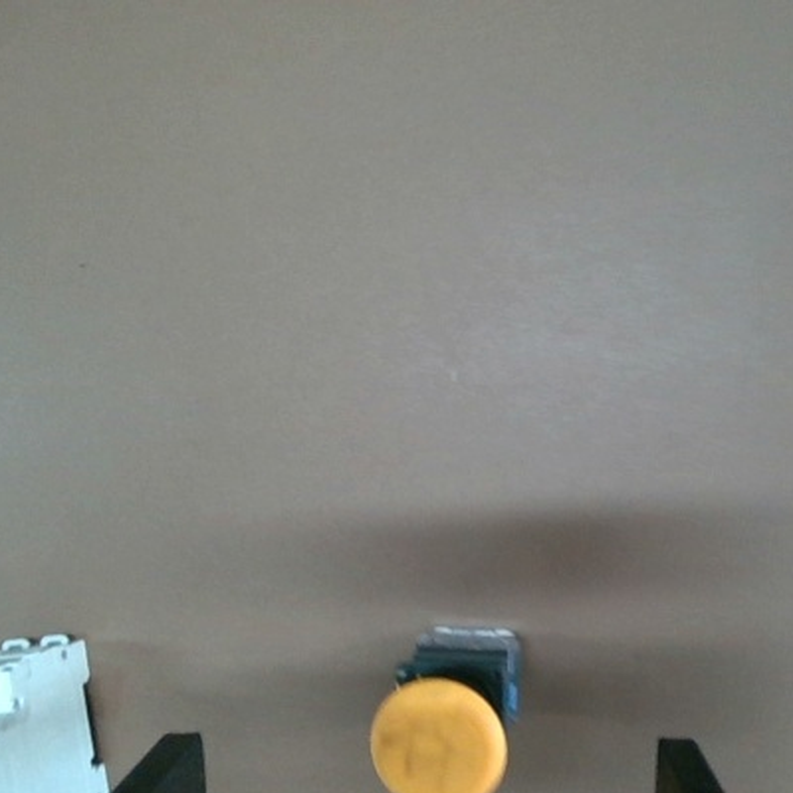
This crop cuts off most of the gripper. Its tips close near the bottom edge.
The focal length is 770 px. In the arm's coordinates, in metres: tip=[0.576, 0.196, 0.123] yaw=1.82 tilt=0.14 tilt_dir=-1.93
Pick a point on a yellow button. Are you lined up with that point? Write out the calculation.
Yellow button: pixel (437, 738)
Going straight down, the gripper lands at: (495, 626)
Error right in the image ~ -0.009 m
Error up in the image ~ -0.016 m
Image right, in the arm's axes = (cos(yaw), sin(yaw)) = (cos(1.82), sin(1.82)) = (-0.247, 0.969)
Image up, in the arm's axes = (-sin(yaw), cos(yaw)) = (-0.969, -0.247)
Move = error right * image right + error up * image up = -0.009 * (-0.247, 0.969) + (-0.016) * (-0.969, -0.247) = (0.018, -0.005) m
Target = tip + move = (0.576, 0.196) + (0.018, -0.005) = (0.594, 0.191) m
Distance to move = sqrt(0.018**2 + (-0.005)**2) = 0.019 m
Lined up (within 0.02 m)? 0.019 < 0.02, so yes
